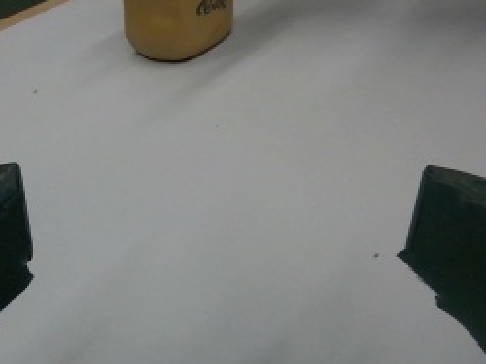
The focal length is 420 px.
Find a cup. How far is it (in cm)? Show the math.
Pixel: (179, 10)
Edges: (125, 14), (232, 14)
Span in pixels = 232 - 125 = 107 px
True span ≈ 7.8 cm
Distance from the camera = focal length * true span / span in pixels = 420 * 7.8 / 107 = 30.6 cm
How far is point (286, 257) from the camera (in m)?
0.170
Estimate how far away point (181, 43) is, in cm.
29.4
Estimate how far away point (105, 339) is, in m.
0.154
